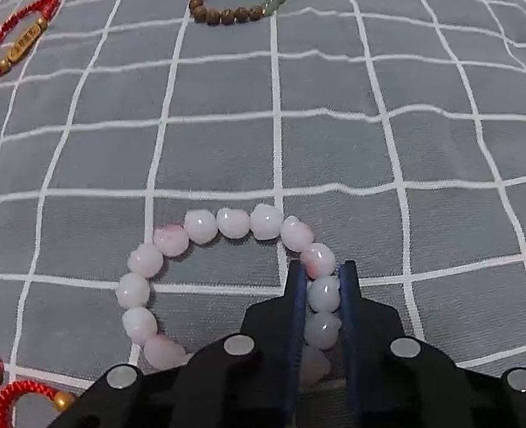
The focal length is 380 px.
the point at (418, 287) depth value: 12.2 cm
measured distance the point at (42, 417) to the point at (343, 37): 21.2 cm
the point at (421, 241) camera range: 12.9 cm
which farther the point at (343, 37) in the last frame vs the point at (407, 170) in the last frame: the point at (343, 37) in the last frame
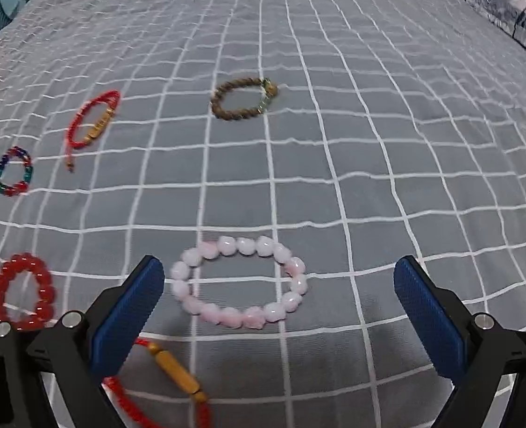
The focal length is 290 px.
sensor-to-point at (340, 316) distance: 15.6 cm
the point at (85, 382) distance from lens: 4.8 cm
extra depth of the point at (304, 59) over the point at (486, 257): 12.1 cm
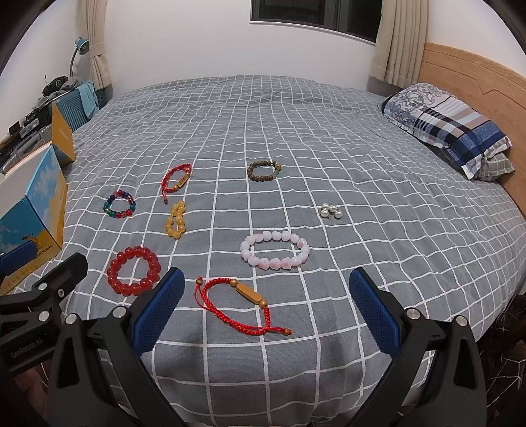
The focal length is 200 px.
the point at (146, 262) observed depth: 20.8 cm
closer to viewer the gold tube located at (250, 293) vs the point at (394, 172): the gold tube located at (250, 293)
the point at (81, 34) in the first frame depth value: 18.8 cm
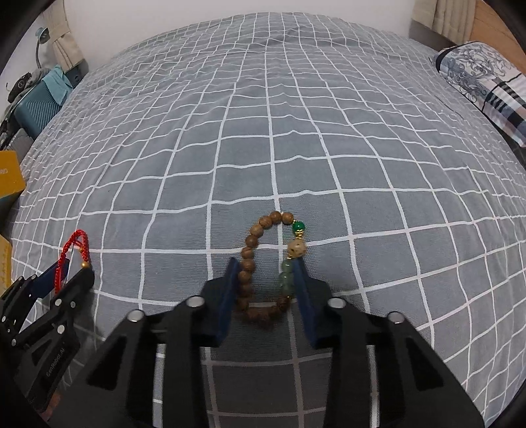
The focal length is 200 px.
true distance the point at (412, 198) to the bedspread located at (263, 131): 15.1 cm
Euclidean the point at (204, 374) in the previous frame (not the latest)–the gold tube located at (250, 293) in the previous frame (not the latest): 8.8 cm
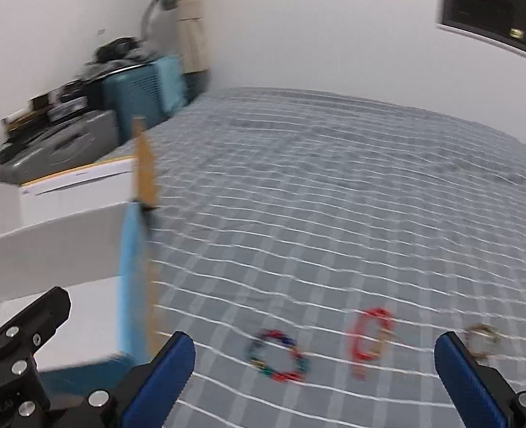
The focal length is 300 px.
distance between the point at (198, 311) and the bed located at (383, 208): 41.6 cm
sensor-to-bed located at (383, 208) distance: 57.8 cm
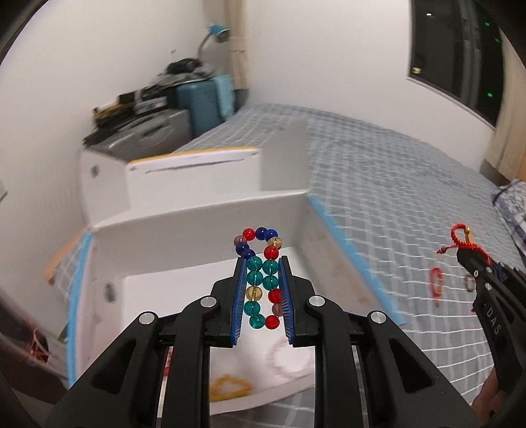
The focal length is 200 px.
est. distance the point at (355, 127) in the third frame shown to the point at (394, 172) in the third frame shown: 33.8 cm
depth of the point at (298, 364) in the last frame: 21.5 cm
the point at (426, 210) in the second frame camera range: 19.1 cm
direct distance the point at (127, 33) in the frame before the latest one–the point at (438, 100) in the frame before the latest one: 135.7 cm
